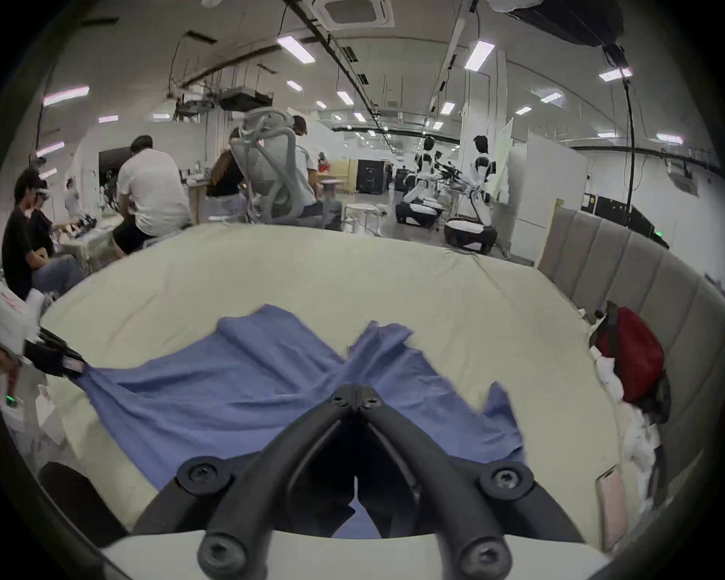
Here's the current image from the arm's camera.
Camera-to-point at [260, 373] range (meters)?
~0.3 m
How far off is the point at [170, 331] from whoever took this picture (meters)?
~0.3 m
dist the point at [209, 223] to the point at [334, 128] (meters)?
~7.3 m
